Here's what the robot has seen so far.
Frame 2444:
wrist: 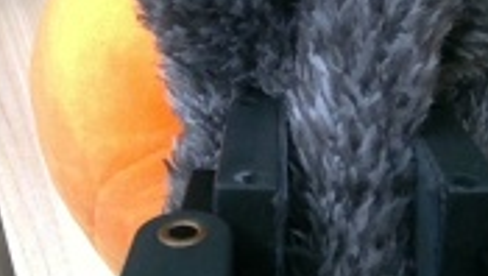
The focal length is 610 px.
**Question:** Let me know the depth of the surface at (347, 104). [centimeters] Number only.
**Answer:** 7.7

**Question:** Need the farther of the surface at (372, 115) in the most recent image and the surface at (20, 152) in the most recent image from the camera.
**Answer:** surface at (20, 152) in the most recent image

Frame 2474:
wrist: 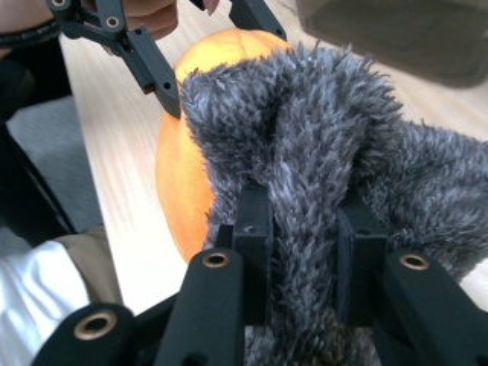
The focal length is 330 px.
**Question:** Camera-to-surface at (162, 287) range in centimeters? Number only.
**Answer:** 21.9

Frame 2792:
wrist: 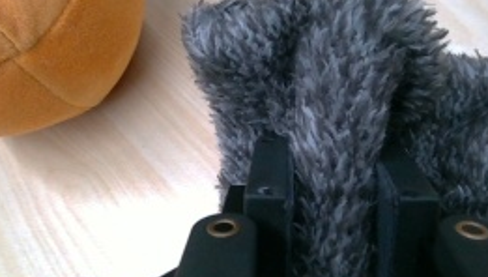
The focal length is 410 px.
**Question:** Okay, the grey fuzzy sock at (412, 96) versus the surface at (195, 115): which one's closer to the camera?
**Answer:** grey fuzzy sock at (412, 96)

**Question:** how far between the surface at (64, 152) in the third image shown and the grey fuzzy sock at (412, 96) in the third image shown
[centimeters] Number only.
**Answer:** 16.9

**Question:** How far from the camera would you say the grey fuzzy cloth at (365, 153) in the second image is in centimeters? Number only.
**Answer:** 8.5

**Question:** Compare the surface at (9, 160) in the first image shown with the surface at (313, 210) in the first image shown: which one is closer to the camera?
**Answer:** surface at (313, 210) in the first image shown

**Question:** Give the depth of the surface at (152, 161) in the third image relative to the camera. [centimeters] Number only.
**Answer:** 18.5

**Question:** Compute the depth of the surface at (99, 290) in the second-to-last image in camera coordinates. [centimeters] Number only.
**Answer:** 32.4

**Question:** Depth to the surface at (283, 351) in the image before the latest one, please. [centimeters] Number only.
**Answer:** 7.9

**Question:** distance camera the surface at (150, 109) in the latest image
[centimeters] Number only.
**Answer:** 19.7

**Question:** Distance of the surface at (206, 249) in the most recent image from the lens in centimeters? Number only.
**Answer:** 6.3

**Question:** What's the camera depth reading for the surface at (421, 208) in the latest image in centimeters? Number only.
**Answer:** 6.8

